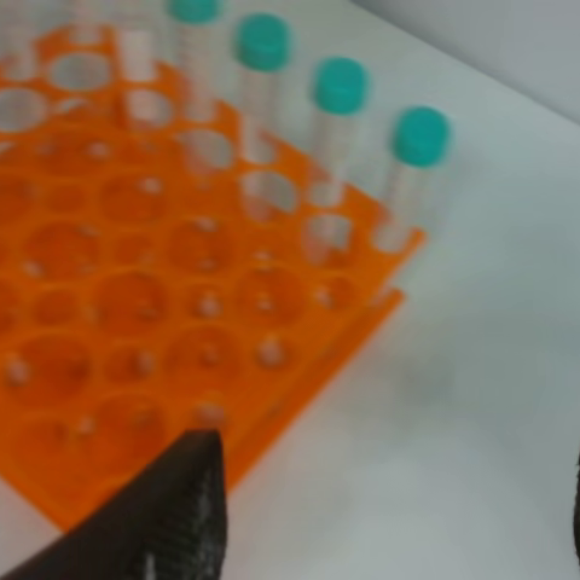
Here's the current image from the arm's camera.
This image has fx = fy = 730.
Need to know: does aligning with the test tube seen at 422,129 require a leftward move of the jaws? no
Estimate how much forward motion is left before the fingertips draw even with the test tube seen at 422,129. Close to 0.17 metres.
